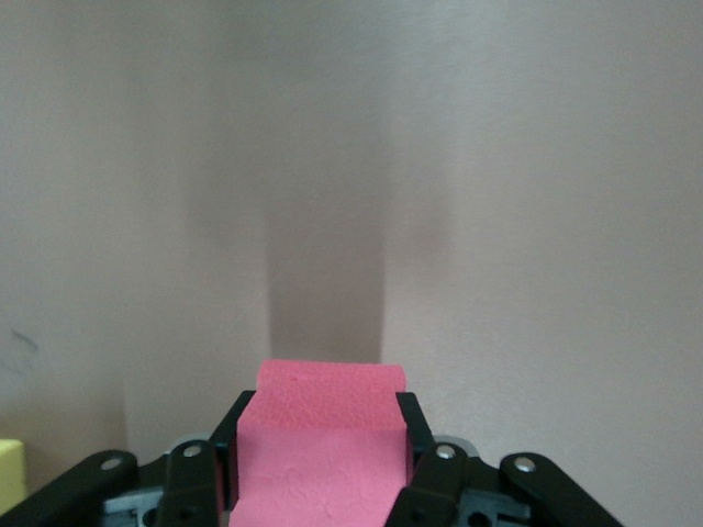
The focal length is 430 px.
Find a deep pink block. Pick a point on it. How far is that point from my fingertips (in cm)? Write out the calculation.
Where the fingertips would meet: pixel (328, 429), depth: about 16.4 cm
Deep pink block: pixel (321, 428), depth: about 12.6 cm
Forward = object depth - fingertip depth = 12.6 - 16.4 = -3.8 cm
Right of the fingertips: about 0.0 cm
Down from the fingertips: about -1.5 cm
Distance = sqrt(forward^2 + right^2 + down^2) = sqrt((-3.8)^2 + 0.0^2 + (-1.5)^2) = 4.1 cm
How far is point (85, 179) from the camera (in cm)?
25.2
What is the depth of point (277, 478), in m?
0.126
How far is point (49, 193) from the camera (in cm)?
25.5
